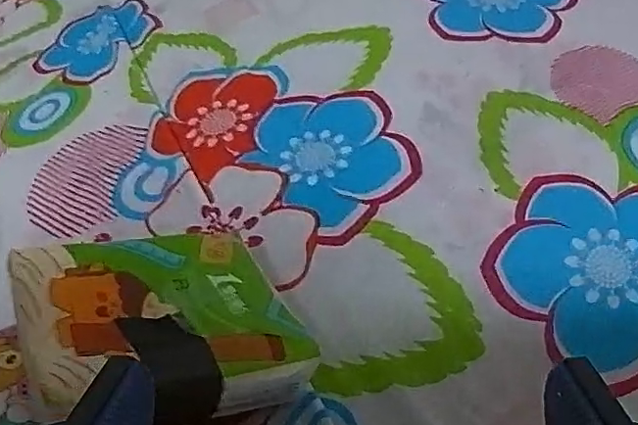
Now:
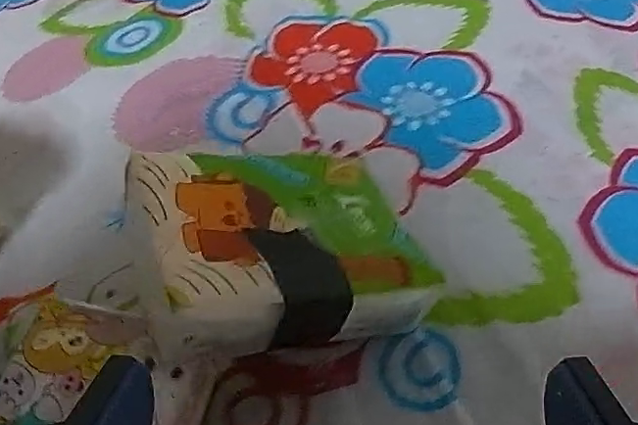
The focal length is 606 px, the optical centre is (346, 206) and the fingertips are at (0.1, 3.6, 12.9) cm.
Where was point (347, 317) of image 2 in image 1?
[221, 399]
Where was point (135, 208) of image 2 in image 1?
[16, 306]
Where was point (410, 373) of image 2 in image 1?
out of view
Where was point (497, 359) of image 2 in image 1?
out of view
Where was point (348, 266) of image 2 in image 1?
[217, 348]
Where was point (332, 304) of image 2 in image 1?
[206, 387]
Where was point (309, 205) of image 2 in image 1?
[182, 288]
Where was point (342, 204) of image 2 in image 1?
[215, 283]
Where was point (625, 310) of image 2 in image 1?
[532, 358]
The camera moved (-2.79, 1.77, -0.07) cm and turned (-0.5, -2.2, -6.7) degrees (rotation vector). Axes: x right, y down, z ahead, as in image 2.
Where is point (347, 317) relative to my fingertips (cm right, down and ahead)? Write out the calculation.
In image 1: (221, 399)
Lens distortion: small
With the camera's turn undone = (221, 399) rotated by (0.5, 2.2, 6.7) degrees = (224, 377)
Disparity in x = 224 - 347 = -123 px
Pixels from centre = 224 - 346 = -122 px
Depth = (focal length * move right - pixels from centre * move ahead) / disparity = (606 * (-2.79) - (-122) * (-0.07)) / (-123) = (-1690.74 - 8.54) / (-123) = -1699.28 / (-123) = 13.8 cm
Right of the camera = (x - centre x) * depth / focal length = (347 - 346) * 13.8 / 606 = 0.0 cm
Down from the camera = (y - centre y) * depth / focal length = (317 - 206) * 13.8 / 606 = 2.5 cm
From the fingertips = (right, down, depth) - fingertips = (0.0, 2.5, 13.8) - (0.1, 3.6, 12.9) = (-0.1, -1.1, 0.9) cm
Between the fingers? maybe
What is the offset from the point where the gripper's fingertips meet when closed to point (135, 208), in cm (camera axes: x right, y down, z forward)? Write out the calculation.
In image 1: (16, 306)
Lens distortion: too large to triangulate
Depth by eye ≈ 14.0 cm
Right of the camera ≈ -5.1 cm
Down from the camera ≈ 0.0 cm
From the fingertips = (right, down, depth) - fingertips = (-5.1, 0.0, 14.0) - (0.1, 3.6, 12.9) = (-5.2, -3.6, 1.1) cm
Between the fingers? no
